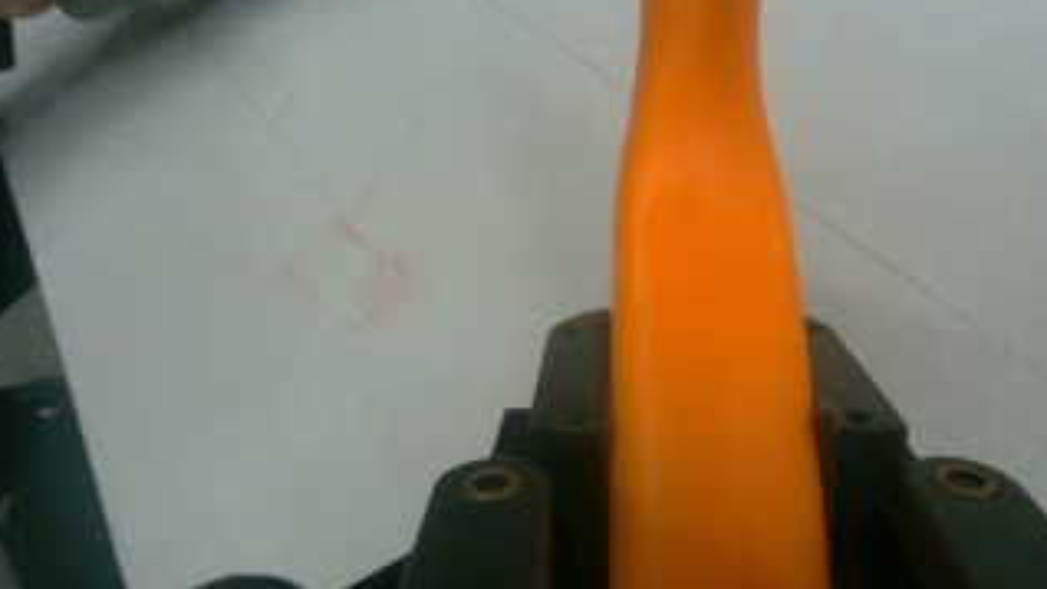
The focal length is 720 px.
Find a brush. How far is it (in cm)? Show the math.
Pixel: (709, 396)
Edge pixels: (610, 329), (808, 329)
Size in pixels = 808 − 610 = 198 px
Physical size ≈ 2.4 cm
Distance = focal length × physical size ÷ size in pixels = 720 × 2.4 ÷ 198 = 8.7 cm
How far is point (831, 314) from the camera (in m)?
0.165
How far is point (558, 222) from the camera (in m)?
0.202
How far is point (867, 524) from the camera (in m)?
0.078
